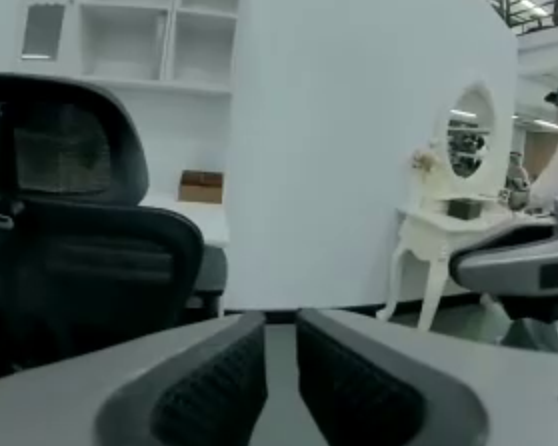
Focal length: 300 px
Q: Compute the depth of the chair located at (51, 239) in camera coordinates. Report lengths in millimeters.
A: around 323 millimetres
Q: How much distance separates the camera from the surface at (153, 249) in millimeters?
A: around 373 millimetres
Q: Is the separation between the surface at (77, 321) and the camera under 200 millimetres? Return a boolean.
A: false
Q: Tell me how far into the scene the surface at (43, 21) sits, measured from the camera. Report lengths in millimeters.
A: around 877 millimetres
